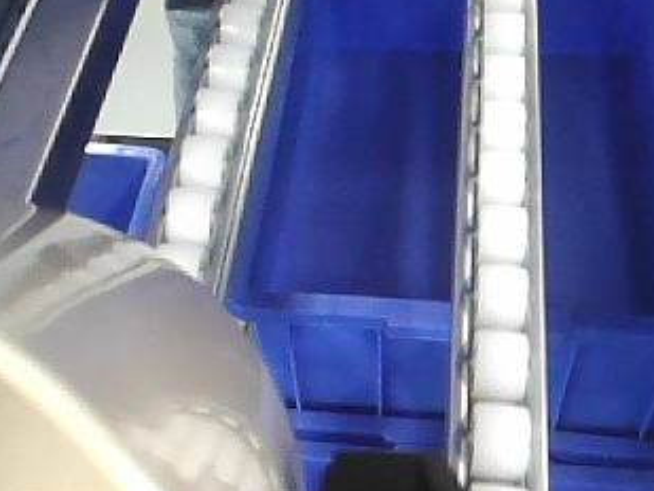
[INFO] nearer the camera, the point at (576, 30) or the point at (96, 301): The point at (96, 301)
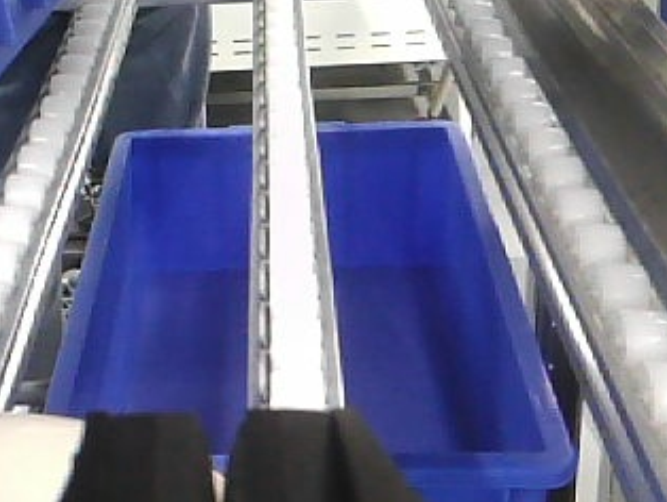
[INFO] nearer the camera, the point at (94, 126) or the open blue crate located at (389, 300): The point at (94, 126)
